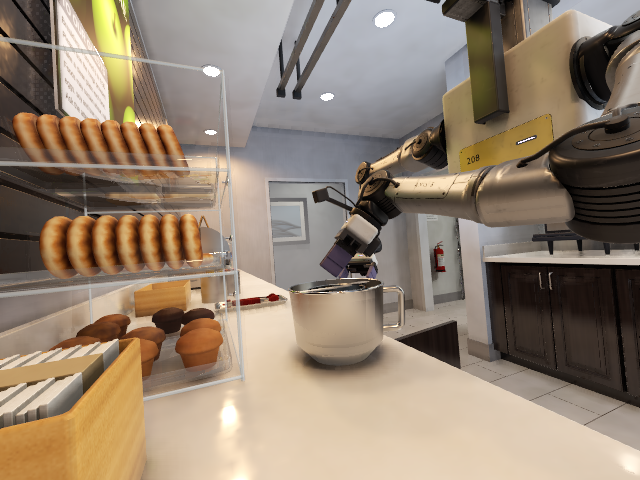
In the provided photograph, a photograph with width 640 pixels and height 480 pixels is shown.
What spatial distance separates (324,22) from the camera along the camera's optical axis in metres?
2.143

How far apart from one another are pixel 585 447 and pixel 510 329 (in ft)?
8.301

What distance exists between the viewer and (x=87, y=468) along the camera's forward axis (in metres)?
0.153

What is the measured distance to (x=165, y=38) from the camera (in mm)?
1799

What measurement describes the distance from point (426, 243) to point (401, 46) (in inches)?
109.22

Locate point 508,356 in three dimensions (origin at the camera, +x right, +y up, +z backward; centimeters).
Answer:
(163.4, -101.0, -244.5)

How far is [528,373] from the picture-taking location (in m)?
2.214

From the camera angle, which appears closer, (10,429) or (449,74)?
(10,429)

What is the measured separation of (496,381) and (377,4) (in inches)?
114.35

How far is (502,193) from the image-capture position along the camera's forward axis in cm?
31.2

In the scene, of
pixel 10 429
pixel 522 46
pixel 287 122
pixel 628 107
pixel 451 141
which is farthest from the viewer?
pixel 287 122

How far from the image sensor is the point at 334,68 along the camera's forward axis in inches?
106.56

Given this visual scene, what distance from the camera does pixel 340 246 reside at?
0.521m

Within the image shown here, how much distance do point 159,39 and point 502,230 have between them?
10.097ft

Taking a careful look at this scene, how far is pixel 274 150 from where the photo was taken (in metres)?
3.906

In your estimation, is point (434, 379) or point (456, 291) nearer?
point (434, 379)

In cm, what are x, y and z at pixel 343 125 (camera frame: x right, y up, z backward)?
(33.4, 162.7, -400.6)

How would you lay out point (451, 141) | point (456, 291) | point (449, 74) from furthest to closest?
point (456, 291)
point (449, 74)
point (451, 141)

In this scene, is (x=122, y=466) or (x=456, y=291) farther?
(x=456, y=291)

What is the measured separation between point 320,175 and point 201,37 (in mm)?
2477

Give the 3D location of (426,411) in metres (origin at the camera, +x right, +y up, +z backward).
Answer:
(0.121, -0.195, -0.321)

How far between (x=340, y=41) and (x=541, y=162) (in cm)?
259.1

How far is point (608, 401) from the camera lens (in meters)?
1.786
